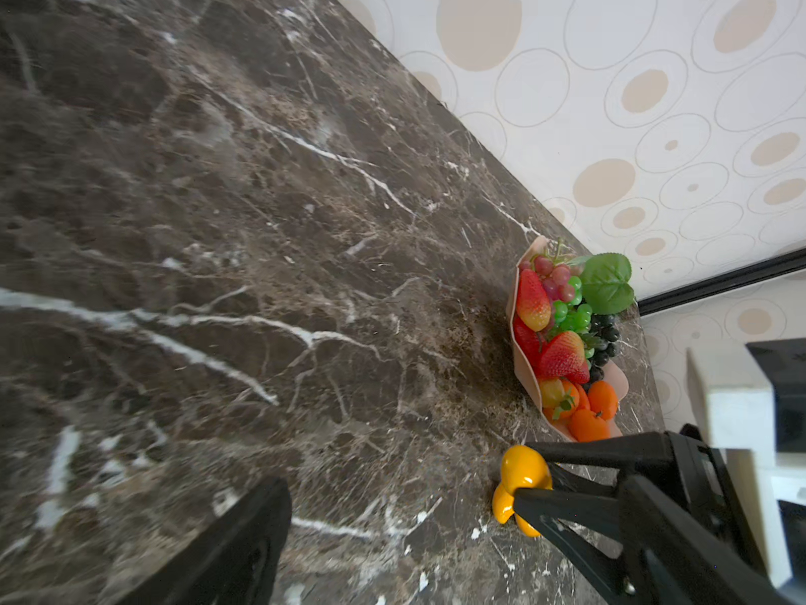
the strawberry at [533, 307] side relative to gripper (left/right): right
the fruit bowl at [536, 248] left-right relation to gripper: right
gripper approach distance the fruit bowl at [536, 248] (centimetres): 32.8
the strawberry at [533, 307] forward distance from tips along the approach axis (centimetres): 23.7
